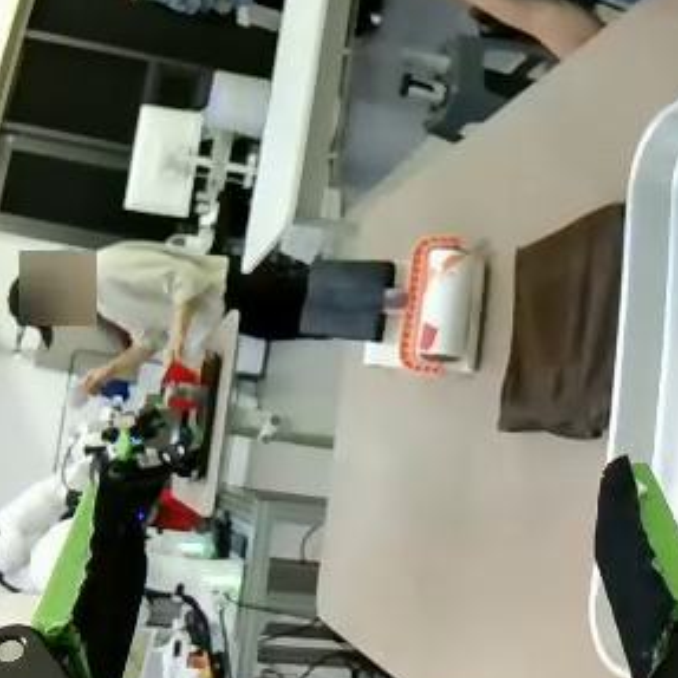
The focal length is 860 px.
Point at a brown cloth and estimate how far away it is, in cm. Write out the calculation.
Pixel: (556, 388)
Edge pixels: (552, 433), (574, 222)
Span in the image = sqrt((574 - 552)^2 + (433 - 222)^2) = 212 px
Real span: about 16.5 cm
Distance from the camera = focal length * real span / span in the image = 860 * 16.5 / 212 = 66.9 cm
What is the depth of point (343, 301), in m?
0.862
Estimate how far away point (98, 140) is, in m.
5.709
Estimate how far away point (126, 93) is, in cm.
578.9
